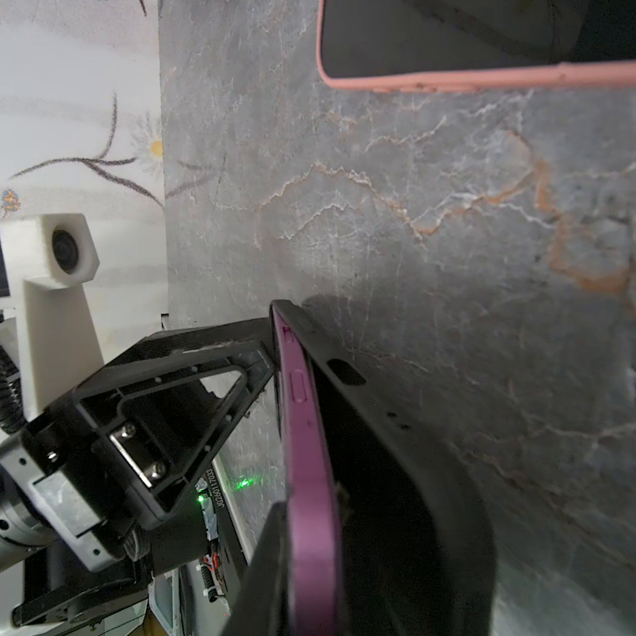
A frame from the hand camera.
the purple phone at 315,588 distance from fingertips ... 3.8 cm.
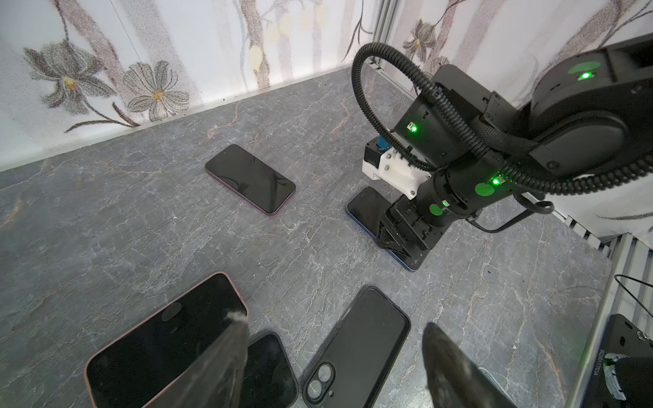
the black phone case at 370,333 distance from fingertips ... 23.7 cm.
